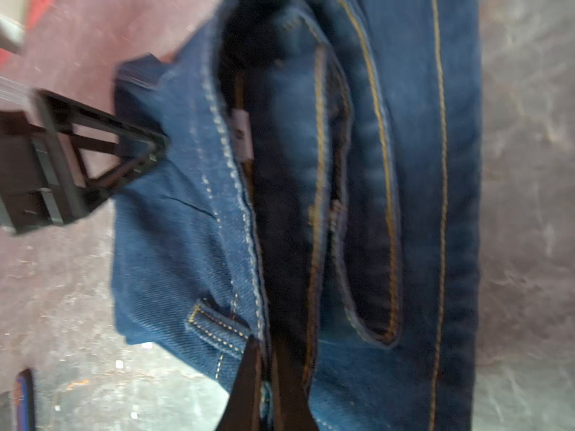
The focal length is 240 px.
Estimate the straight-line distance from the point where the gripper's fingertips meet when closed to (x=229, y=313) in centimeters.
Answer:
4.3

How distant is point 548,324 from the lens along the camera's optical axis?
11.2cm

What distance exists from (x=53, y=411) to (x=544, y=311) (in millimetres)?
463

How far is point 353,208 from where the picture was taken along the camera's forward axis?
0.414 ft

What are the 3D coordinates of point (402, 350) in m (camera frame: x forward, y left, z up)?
(0.122, -0.053, -0.059)

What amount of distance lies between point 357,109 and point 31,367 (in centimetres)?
49.4

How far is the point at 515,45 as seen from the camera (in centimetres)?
11.9

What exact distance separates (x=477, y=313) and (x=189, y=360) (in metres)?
0.148

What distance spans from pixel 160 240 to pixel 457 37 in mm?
192

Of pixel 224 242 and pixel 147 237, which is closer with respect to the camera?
pixel 224 242

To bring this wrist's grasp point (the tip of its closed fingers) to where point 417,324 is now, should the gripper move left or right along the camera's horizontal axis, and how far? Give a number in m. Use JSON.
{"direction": "right", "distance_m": 0.072}

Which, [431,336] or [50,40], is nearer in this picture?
[431,336]

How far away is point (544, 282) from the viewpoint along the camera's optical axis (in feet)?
0.370

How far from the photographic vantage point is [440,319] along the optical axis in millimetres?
121

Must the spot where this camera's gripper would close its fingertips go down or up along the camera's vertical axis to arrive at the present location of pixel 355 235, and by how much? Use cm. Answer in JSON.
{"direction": "up", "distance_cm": 3.9}

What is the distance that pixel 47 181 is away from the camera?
4.50 inches

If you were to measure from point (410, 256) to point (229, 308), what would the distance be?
0.096m

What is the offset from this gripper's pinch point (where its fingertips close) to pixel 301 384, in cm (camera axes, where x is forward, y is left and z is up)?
(-2.5, -1.5, 0.4)

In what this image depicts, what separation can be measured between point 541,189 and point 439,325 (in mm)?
69

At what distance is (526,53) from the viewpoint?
117mm

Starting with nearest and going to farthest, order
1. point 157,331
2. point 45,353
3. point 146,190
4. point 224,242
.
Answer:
point 224,242, point 157,331, point 146,190, point 45,353

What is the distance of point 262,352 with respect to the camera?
0.274 feet

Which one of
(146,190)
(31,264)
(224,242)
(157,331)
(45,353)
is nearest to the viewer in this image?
(224,242)

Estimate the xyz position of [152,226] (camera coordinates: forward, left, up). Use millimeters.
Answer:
(161, 95, -7)

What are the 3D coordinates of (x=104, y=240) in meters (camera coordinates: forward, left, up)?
(0.245, 0.200, -0.025)

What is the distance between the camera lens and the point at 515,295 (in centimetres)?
11.6

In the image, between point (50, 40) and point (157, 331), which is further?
point (50, 40)
